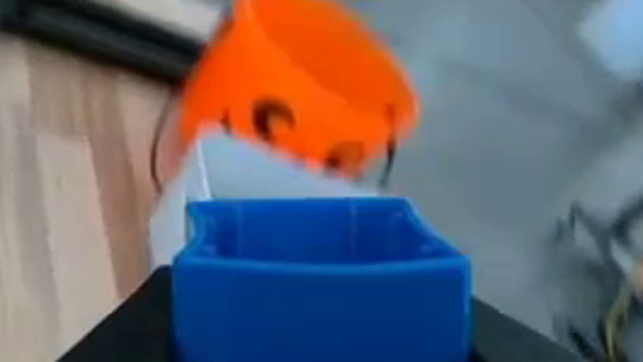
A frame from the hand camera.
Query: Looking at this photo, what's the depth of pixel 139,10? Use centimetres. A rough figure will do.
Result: approximately 75 centimetres
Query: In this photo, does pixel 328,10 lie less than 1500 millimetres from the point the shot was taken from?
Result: yes
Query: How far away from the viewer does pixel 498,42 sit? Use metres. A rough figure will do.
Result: approximately 4.76 metres
